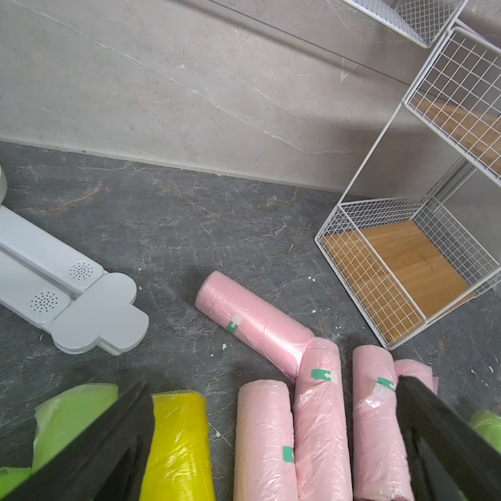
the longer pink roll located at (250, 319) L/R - Left
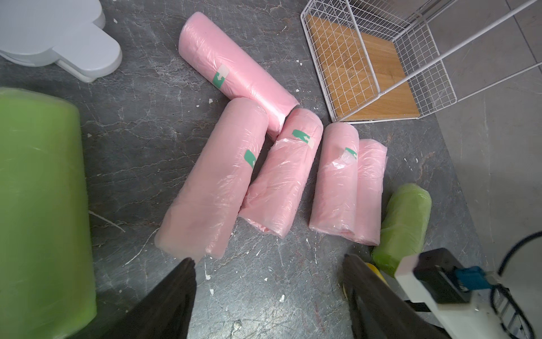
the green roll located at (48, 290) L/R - Left
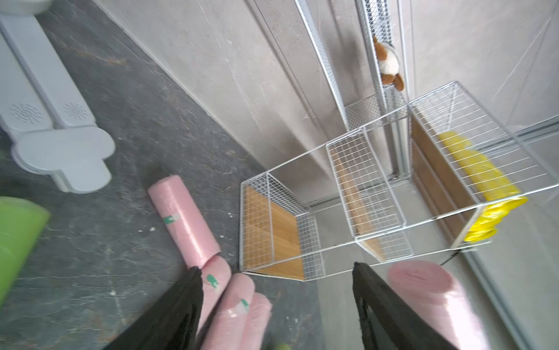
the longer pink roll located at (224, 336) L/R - Left
